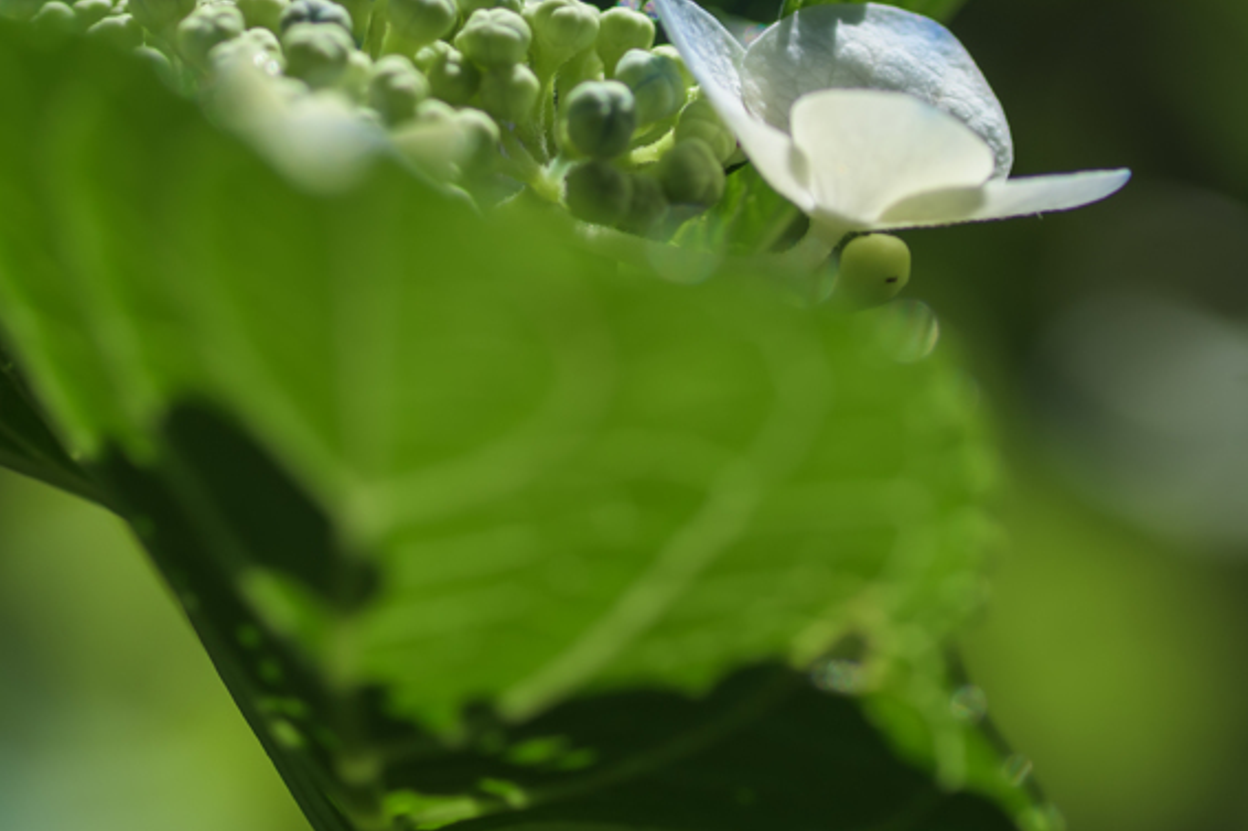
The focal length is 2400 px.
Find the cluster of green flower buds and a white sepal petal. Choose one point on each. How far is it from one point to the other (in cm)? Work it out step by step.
Cluster of green flower buds: pixel (431, 67), depth ≈ 15.6 cm
White sepal petal: pixel (869, 67), depth ≈ 14.9 cm
Difference across the image ≈ 2.7 cm
Depth difference = 15.6 - 14.9 = 0.7 cm
Distance = √(difference across the image² + depth difference²) = √(2.7² + 0.7²) = 2.8 cm
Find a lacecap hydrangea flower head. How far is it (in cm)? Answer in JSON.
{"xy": [369, 73], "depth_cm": 14.6}
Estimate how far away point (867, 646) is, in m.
0.126
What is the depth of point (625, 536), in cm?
11.9
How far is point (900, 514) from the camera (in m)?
0.118
